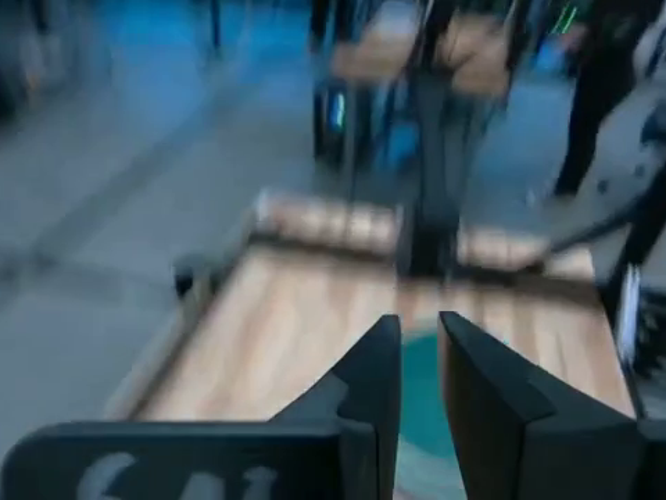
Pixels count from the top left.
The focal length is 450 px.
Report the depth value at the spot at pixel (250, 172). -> Roughly 2.65 m from the viewpoint.
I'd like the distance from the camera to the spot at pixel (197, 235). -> The spot at pixel (197, 235) sits about 2.22 m away.
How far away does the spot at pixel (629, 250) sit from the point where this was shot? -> Roughly 0.74 m from the viewpoint.
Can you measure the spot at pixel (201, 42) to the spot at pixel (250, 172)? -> Straight line: 1.70 m.
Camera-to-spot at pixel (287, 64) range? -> Looks like 3.85 m.
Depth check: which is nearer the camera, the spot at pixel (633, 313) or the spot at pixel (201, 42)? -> Closer: the spot at pixel (633, 313)
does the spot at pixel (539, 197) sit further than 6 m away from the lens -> No
